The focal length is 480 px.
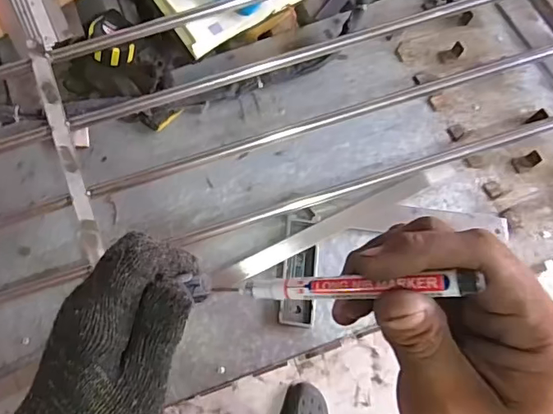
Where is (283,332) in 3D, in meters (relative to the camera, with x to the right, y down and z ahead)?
(0.004, 0.163, 0.643)

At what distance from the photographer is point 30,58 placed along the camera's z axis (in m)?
0.599

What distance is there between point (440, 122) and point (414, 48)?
134 mm

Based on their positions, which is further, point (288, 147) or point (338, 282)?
point (288, 147)

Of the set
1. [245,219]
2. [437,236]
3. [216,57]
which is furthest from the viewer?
[216,57]

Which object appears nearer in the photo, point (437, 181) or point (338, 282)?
point (338, 282)

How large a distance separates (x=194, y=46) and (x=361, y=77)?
0.890 feet

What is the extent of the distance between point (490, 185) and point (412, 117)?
0.143 meters

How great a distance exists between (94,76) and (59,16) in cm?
11.6

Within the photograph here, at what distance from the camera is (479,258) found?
8.44 inches

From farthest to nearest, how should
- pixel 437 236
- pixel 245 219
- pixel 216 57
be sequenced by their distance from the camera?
1. pixel 216 57
2. pixel 245 219
3. pixel 437 236

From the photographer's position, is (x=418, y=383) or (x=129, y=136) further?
(x=129, y=136)

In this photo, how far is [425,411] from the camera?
0.231 metres

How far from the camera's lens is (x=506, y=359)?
223 mm

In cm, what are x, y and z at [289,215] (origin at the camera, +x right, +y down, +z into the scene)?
(1.3, 1.1, 69.6)

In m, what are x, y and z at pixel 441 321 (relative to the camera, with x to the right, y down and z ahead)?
(0.068, 0.049, 0.225)

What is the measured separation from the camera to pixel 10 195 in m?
0.665

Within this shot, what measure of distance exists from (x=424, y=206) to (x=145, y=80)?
0.452 meters

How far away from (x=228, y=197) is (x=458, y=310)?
1.606 feet

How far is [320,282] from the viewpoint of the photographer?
9.41 inches

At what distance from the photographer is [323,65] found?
788 mm

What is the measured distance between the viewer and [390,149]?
0.756m

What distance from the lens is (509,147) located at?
78.4cm
